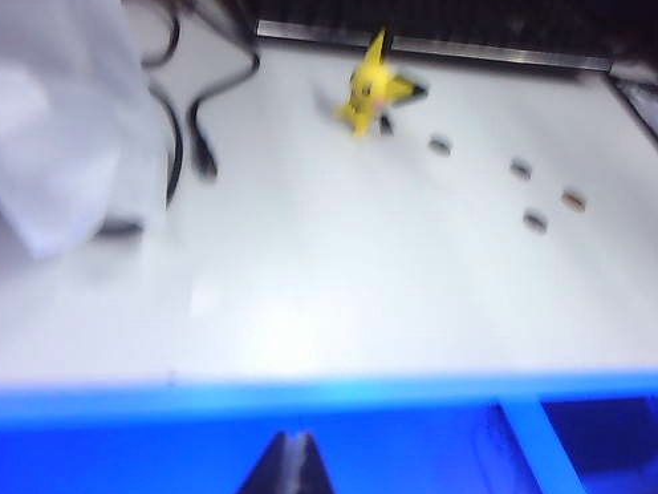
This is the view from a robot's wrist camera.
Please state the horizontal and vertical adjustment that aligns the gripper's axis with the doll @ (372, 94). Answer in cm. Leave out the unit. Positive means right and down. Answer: [2.0, 5.6]
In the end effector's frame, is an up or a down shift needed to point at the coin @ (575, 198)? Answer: down
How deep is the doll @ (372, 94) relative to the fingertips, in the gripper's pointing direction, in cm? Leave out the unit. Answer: 33.3
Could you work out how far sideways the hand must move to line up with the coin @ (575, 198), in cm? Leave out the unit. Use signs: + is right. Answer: 18.3
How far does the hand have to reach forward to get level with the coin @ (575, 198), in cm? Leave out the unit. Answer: 35.8
